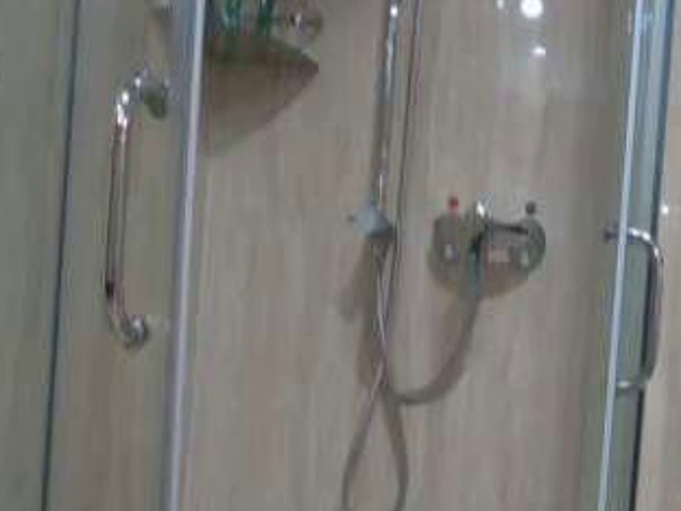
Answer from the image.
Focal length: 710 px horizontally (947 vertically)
i need the depth for the shower hose at (x=389, y=219)
Report lengths in meters. Just the number. Answer: 1.32
Relative to the camera, is the surface at (x=594, y=339) farther off than the surface at (x=173, y=103)? Reply YES or NO. Answer: YES
How much is the distance from the surface at (x=361, y=193) to the shower hose at (x=389, y=219), in meters? Just the number. Answer: 0.07
How far back from the lens is the surface at (x=548, y=151), in meters? Just the number. Answer: 1.25
is the surface at (x=468, y=143) closer than 2 m to the camera
Reply YES or NO. Answer: YES
How far from the surface at (x=417, y=241) is the surface at (x=548, y=151), in meters? Just the number. Answer: 0.26
Depth to the surface at (x=463, y=77), please. Report lengths in meters. Just the number. Answer: 1.31
Estimate the distance that separates the surface at (x=173, y=103) and the surface at (x=468, y=143). Report lengths in meters. Just the number. Answer: 0.75
